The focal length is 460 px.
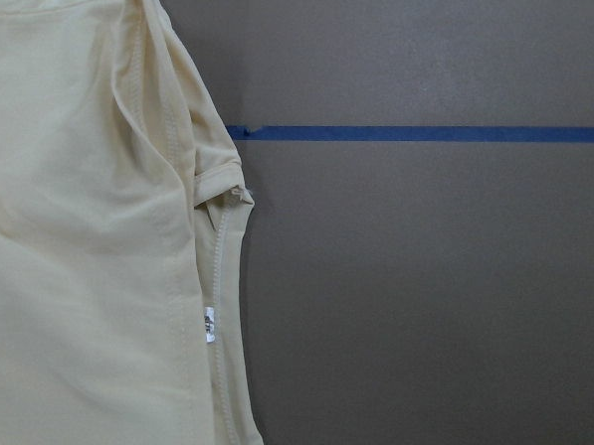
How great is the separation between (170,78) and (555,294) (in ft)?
0.862

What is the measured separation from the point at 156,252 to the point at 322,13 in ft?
0.636

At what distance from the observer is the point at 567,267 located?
0.265 meters

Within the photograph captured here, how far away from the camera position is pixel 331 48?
306 mm

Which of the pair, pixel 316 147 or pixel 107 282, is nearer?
pixel 107 282

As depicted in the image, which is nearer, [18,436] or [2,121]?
[18,436]

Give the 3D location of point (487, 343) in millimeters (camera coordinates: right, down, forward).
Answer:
(106, 68, 259)

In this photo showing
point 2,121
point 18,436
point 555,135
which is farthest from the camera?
point 2,121

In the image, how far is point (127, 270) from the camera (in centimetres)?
27.2

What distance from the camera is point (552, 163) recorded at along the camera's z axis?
279 millimetres

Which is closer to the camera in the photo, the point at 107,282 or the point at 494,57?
the point at 107,282

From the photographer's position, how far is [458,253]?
0.890 ft

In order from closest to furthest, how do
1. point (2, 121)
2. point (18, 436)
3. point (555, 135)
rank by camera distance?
point (18, 436) < point (555, 135) < point (2, 121)

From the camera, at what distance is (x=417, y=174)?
283mm

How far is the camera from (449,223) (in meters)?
0.275

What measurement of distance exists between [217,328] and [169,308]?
0.030m

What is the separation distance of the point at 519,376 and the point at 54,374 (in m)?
0.264

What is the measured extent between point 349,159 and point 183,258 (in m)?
0.119

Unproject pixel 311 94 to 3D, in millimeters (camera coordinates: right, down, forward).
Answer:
(10, -83, 300)

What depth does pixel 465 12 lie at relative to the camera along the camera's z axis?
306 mm

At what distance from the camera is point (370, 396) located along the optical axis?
256 mm

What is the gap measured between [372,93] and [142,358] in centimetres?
21.4

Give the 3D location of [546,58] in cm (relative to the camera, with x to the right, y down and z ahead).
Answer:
(16.0, -10.6, 29.5)
